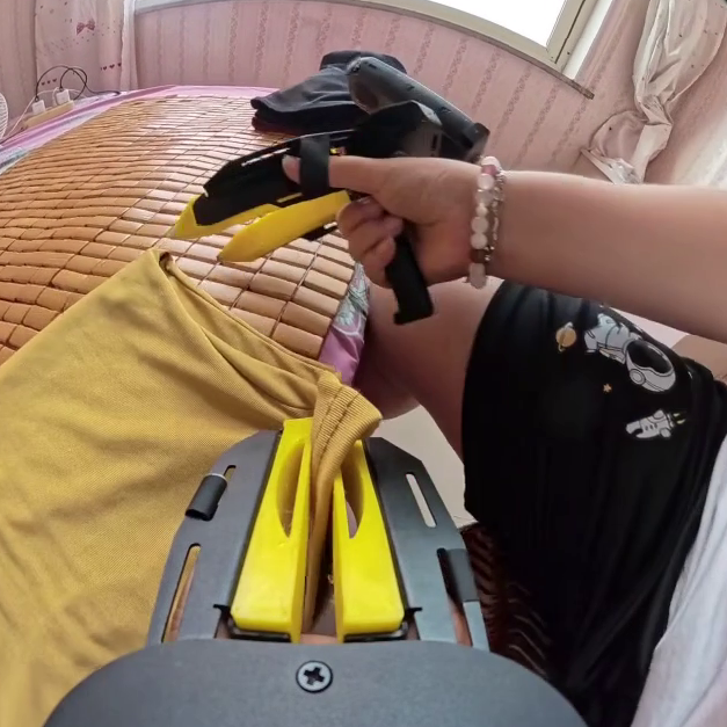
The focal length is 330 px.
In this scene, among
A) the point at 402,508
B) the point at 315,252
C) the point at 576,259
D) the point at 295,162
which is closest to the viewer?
the point at 402,508

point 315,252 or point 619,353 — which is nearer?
point 619,353

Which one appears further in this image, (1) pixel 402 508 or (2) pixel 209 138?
(2) pixel 209 138

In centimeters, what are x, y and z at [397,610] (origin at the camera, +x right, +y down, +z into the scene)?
(0.8, 5.0, 5.5)

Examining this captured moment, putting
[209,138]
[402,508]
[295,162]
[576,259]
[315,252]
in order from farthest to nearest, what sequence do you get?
[209,138], [315,252], [295,162], [576,259], [402,508]

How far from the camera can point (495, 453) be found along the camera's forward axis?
0.757 ft

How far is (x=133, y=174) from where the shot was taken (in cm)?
37.8

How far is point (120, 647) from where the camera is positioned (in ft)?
0.34

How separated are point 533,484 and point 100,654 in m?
0.30

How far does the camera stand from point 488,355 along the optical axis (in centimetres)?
23.8

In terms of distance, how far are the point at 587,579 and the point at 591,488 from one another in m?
0.06

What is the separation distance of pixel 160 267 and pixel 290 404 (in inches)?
6.98

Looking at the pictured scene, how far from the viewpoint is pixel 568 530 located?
0.571ft

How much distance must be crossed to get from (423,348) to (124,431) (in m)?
0.25

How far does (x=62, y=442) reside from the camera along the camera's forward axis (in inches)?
6.32

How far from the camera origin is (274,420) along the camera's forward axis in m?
0.21

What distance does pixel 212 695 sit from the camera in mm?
30

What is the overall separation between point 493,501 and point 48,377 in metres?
0.37

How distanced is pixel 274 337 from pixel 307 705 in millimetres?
240

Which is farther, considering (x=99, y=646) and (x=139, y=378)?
(x=139, y=378)

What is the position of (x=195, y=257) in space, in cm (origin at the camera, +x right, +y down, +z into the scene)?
(-16.1, -10.9, 28.9)

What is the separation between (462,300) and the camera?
10.60 inches

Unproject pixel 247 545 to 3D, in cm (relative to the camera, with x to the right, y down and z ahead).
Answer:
(-2.7, 4.2, 6.5)
